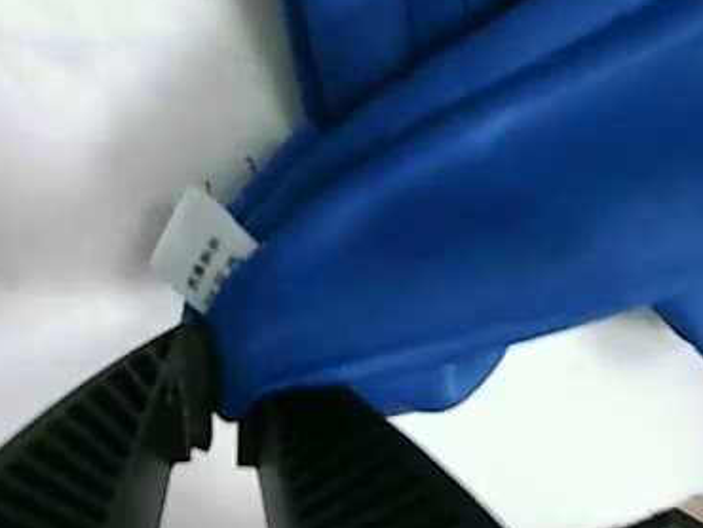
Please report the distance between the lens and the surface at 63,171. 123 mm
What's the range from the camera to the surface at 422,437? 167 mm
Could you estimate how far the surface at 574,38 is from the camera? 111 mm
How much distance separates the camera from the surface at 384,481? 101 mm
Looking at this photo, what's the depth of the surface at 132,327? 141 mm
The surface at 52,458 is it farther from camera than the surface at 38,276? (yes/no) no
